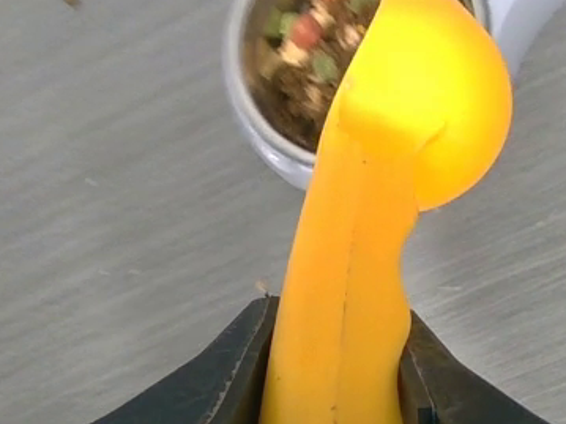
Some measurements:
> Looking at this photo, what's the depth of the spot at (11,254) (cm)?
45.4 cm
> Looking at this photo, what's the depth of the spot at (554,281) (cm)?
35.5 cm
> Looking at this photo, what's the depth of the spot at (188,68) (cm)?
42.7 cm
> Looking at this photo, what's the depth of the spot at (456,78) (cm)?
15.9 cm
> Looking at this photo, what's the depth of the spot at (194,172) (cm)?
42.1 cm
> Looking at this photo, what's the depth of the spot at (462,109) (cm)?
15.9 cm
